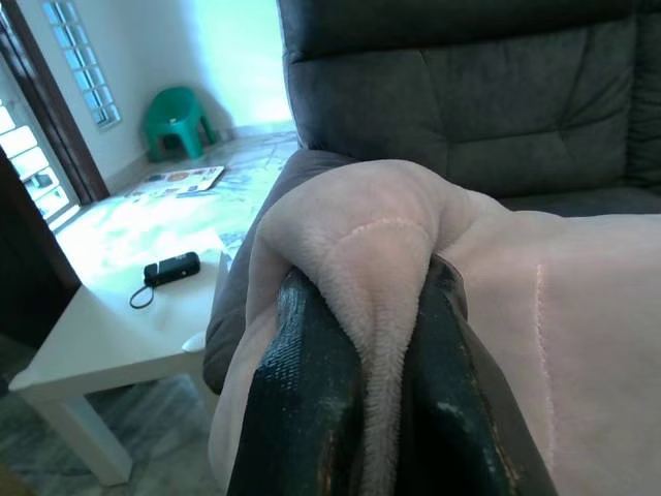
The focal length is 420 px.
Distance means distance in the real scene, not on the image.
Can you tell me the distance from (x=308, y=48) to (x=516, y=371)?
87.3cm

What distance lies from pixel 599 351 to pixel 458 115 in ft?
2.68

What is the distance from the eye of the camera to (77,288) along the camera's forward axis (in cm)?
101.0

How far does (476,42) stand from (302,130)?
1.290ft

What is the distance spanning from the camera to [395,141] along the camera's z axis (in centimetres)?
83.8

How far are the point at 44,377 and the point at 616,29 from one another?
1.29m

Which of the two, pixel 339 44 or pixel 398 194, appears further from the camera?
pixel 339 44

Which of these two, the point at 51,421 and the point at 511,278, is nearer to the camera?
the point at 511,278

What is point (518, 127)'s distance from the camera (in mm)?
838

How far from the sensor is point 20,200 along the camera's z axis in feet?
2.89

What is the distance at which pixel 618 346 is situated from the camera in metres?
0.09

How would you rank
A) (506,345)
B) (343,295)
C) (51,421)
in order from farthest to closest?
1. (51,421)
2. (506,345)
3. (343,295)

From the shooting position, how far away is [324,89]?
84.4 centimetres

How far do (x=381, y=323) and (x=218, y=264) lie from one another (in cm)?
97.7

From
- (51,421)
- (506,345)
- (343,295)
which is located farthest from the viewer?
(51,421)

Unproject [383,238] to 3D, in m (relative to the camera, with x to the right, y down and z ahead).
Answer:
(0.009, -0.001, 0.069)

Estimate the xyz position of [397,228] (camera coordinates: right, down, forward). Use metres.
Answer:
(0.011, -0.003, 0.072)

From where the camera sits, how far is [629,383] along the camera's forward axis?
84 millimetres

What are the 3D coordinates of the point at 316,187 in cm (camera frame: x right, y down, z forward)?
(-0.3, -1.1, 8.1)

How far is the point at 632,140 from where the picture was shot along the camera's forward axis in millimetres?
859

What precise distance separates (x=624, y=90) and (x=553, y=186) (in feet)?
0.78

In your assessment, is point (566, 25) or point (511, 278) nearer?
point (511, 278)

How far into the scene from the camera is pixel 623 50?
82.9 cm
